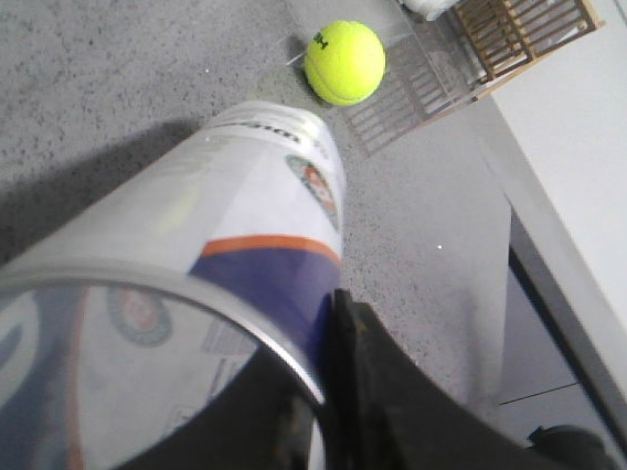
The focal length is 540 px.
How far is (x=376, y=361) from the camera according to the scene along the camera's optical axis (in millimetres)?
92

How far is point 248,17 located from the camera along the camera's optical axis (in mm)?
406

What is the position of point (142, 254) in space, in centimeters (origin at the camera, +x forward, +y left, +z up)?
(10.2, 3.2, -0.4)

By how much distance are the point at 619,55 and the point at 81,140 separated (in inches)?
55.41

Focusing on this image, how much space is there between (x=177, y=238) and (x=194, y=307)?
18mm

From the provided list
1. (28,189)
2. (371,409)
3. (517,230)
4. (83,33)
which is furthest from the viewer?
(517,230)

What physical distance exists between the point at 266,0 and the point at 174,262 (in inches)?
15.66

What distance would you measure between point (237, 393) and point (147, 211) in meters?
0.050

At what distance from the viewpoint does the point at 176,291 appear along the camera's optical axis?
0.096 metres

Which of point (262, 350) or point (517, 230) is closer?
point (262, 350)

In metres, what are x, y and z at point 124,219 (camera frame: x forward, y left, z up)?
(0.112, 0.039, 0.003)

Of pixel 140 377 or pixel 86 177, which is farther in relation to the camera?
pixel 86 177

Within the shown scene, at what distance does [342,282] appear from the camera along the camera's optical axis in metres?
0.356

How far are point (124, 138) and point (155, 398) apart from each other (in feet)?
0.475

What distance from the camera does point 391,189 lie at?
50.8 cm

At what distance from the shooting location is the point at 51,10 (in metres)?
0.242

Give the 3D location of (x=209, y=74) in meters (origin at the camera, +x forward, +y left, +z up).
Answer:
(0.328, 0.063, 0.098)

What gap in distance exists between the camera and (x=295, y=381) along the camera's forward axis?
0.090 m

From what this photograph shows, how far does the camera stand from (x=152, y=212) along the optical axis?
11.6cm

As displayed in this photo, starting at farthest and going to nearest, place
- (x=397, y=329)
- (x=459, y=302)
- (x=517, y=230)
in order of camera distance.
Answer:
(x=517, y=230)
(x=459, y=302)
(x=397, y=329)

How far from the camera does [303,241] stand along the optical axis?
0.432 ft

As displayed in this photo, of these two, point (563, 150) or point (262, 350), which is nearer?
point (262, 350)
